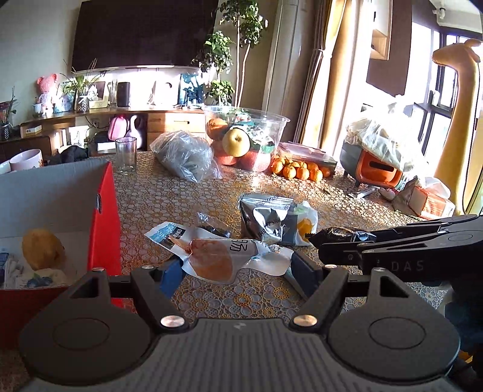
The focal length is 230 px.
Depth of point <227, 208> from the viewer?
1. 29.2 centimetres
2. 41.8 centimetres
2.
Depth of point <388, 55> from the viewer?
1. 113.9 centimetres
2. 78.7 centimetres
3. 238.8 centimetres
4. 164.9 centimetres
4.
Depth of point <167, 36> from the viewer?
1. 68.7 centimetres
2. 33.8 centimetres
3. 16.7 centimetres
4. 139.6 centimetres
4.
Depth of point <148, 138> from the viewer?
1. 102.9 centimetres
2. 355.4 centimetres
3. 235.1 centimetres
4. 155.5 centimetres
4.
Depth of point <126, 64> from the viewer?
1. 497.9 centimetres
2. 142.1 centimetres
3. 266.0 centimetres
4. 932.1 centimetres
2.
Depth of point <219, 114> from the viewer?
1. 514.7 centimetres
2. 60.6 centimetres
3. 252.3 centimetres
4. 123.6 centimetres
2.
